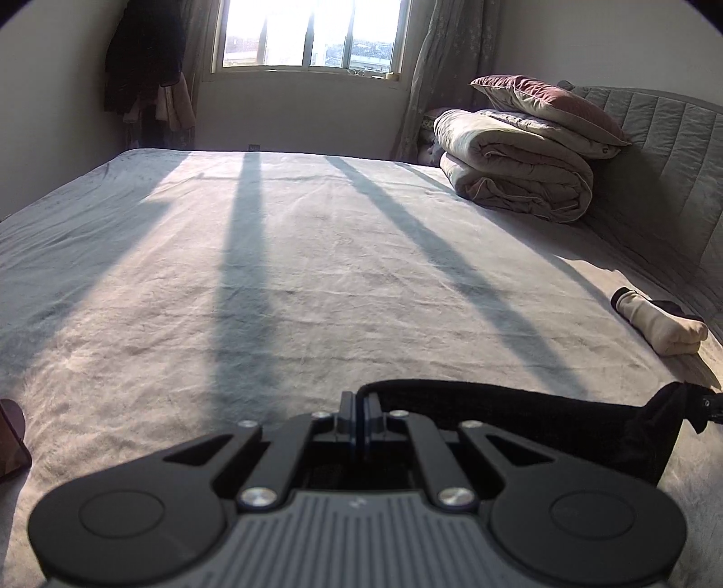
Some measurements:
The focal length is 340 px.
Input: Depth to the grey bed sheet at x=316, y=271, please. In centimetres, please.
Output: 48.2 centimetres
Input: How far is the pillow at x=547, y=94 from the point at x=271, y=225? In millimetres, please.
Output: 976 millimetres
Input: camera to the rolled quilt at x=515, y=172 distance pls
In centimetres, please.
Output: 92.0 centimetres
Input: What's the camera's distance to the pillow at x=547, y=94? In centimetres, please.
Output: 79.1 centimetres
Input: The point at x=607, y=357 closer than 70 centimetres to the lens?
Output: Yes
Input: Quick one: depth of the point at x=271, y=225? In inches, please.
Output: 24.1 inches
